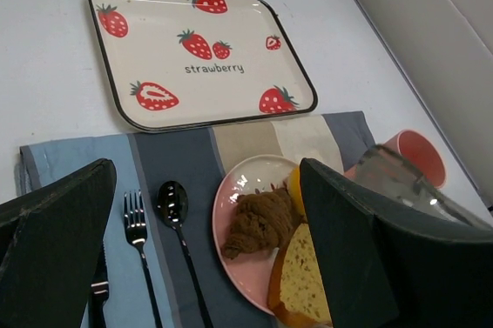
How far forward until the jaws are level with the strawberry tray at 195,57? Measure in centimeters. 34.4
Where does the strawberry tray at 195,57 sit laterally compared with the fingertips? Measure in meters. left 0.032
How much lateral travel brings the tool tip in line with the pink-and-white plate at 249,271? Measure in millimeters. right 41
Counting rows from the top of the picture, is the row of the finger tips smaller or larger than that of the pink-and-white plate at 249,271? Smaller
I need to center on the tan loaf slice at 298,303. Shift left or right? right
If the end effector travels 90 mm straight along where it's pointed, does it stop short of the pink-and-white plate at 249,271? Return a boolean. False
